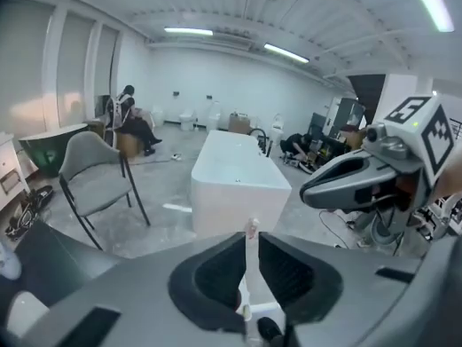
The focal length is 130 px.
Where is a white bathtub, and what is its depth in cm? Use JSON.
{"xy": [237, 185], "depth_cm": 88.2}
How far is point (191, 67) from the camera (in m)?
3.406
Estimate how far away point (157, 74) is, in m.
3.265
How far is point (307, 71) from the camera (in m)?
3.689
